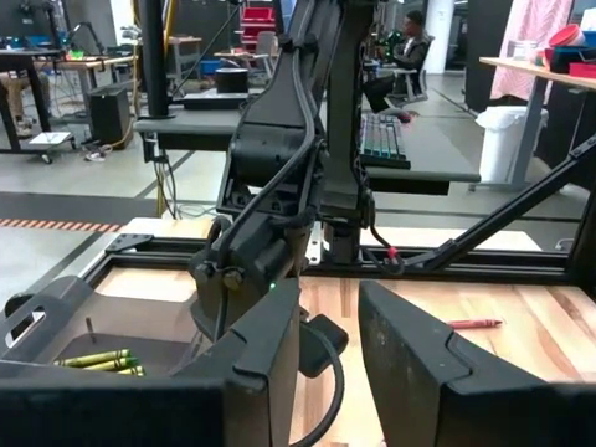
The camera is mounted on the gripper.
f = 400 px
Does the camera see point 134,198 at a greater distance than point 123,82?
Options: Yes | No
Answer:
No
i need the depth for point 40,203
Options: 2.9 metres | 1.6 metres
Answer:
2.9 metres
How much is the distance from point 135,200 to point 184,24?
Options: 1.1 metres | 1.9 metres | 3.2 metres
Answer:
3.2 metres
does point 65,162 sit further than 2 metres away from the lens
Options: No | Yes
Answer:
Yes
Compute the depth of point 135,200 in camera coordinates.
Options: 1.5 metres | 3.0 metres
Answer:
3.0 metres
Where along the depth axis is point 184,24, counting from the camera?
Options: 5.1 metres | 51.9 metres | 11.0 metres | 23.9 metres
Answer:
5.1 metres
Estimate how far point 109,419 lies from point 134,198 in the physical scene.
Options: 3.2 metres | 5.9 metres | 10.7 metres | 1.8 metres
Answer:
3.2 metres
